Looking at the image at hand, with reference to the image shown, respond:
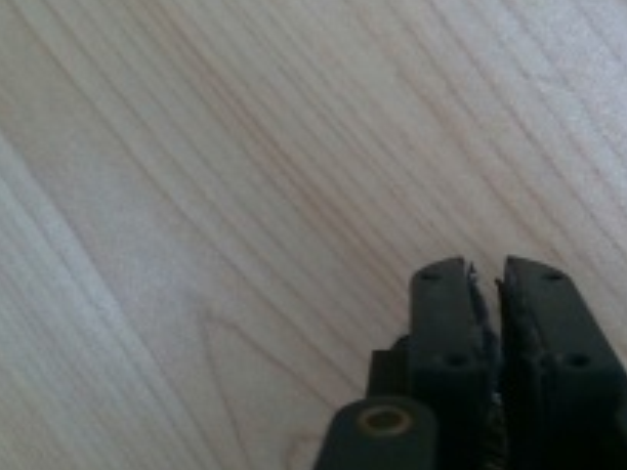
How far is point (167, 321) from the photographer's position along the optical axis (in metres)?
0.132

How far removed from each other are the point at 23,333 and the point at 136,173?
0.039 metres

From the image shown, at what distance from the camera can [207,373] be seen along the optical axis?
129mm

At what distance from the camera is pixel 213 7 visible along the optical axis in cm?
13.0

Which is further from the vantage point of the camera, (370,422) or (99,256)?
(99,256)

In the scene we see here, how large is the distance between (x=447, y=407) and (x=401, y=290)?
4.6 cm

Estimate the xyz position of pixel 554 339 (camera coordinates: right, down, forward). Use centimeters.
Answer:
(2.8, 1.2, 7.3)

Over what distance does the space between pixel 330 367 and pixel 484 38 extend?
6.4 cm

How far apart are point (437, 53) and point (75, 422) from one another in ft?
0.322

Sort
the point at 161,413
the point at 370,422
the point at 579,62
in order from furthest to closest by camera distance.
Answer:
1. the point at 161,413
2. the point at 579,62
3. the point at 370,422

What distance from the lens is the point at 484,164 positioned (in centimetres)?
11.4

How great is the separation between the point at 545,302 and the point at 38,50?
10.9 cm

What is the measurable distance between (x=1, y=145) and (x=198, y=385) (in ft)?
0.199

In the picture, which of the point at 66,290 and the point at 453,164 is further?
the point at 66,290

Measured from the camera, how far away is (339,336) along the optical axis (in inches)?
4.79

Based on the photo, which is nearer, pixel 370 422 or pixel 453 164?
pixel 370 422

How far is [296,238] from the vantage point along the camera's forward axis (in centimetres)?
12.4

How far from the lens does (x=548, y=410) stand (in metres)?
0.070

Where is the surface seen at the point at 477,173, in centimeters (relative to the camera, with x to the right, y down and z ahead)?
(2.9, -1.1, 11.5)

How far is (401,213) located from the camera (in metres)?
0.119

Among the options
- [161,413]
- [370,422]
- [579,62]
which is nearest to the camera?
[370,422]

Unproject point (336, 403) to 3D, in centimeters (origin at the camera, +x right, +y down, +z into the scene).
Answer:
(0.4, 3.1, 12.2)

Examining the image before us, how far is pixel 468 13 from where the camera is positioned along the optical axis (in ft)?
0.379
